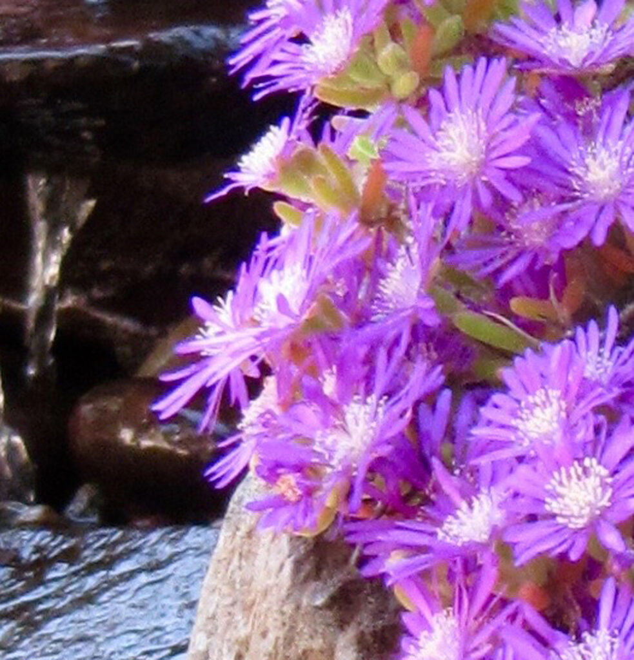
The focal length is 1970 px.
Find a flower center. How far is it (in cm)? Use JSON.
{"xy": [461, 145], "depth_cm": 50.6}
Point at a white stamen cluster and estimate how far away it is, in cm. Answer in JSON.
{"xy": [398, 283], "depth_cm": 51.6}
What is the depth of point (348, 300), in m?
0.521
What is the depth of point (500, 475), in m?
0.477
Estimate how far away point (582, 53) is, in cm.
52.4
